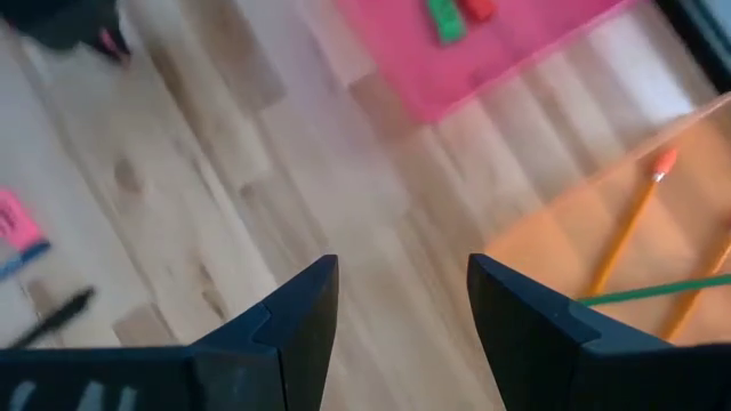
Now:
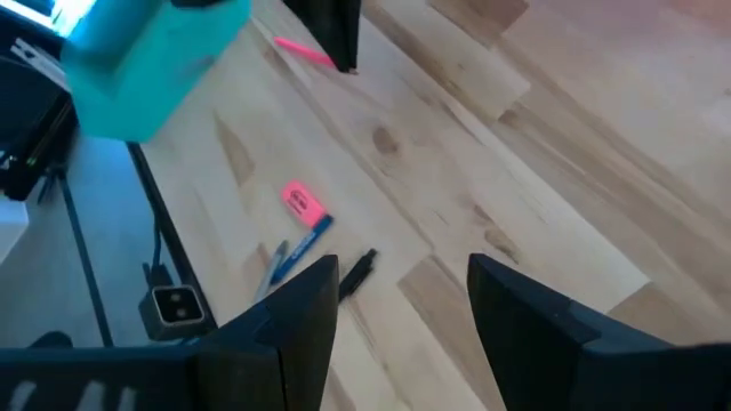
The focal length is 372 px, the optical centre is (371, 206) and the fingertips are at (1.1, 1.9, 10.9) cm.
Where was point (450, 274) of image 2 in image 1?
[166, 325]
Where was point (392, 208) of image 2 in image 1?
[121, 249]
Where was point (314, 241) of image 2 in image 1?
[20, 267]
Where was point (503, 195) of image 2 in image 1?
[226, 260]
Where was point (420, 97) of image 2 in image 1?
[173, 144]
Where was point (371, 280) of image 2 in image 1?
[82, 318]
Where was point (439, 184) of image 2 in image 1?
[173, 236]
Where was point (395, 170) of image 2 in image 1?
[132, 209]
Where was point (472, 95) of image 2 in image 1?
[221, 157]
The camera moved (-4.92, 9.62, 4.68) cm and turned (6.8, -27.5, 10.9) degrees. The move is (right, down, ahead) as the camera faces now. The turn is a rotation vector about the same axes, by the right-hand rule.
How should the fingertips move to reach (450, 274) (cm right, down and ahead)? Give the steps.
Match in image 1: (166, 325)
Lens distortion: small
With the camera's turn undone = (166, 325) rotated by (-6.8, 27.5, -10.9) degrees = (384, 377)
Parallax in y = 377 − 274 = 103 px
Pixels from centre = 377 − 206 = 171 px
Depth = (focal length × move down − pixels from centre × move ahead) / parallax = (372 × 9.62 − 171 × 4.68) / 103 = (3578.64 − 800.28) / 103 = 2778.36 / 103 = 27.0 cm
Right of the camera = (x − centre x) × depth / focal length = (450 − 371) × 27.0 / 372 = 5.7 cm
Down from the camera = (y − centre y) × depth / focal length = (274 − 206) × 27.0 / 372 = 4.9 cm
From the fingertips = (right, down, depth) − fingertips = (5.7, 4.9, 27.0) − (1.1, 1.9, 10.9) = (4.6, 3.0, 16.1) cm
Would the fingertips close on that exact spot? no
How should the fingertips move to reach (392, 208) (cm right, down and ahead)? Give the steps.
Match in image 1: (121, 249)
Lens distortion: small
With the camera's turn undone = (121, 249) rotated by (-6.8, 27.5, -10.9) degrees = (340, 309)
Parallax in y = 309 − 208 = 101 px
Pixels from centre = 309 − 206 = 103 px
Depth = (focal length × move down − pixels from centre × move ahead) / parallax = (372 × 9.62 − 103 × 4.68) / 101 = (3578.64 − 482.04) / 101 = 3096.6 / 101 = 30.7 cm
Right of the camera = (x − centre x) × depth / focal length = (392 − 371) × 30.7 / 372 = 1.7 cm
Down from the camera = (y − centre y) × depth / focal length = (208 − 206) × 30.7 / 372 = 0.2 cm
From the fingertips = (right, down, depth) − fingertips = (1.7, 0.2, 30.7) − (1.1, 1.9, 10.9) = (0.6, -1.7, 19.8) cm
Would the fingertips close on that exact spot? no
